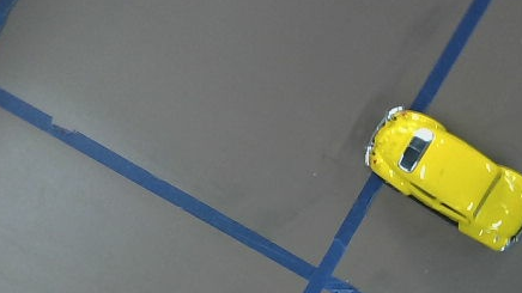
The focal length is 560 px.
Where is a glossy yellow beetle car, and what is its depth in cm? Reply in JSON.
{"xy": [425, 162], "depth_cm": 32.1}
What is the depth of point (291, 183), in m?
0.350
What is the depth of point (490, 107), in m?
0.352
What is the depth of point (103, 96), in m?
0.337
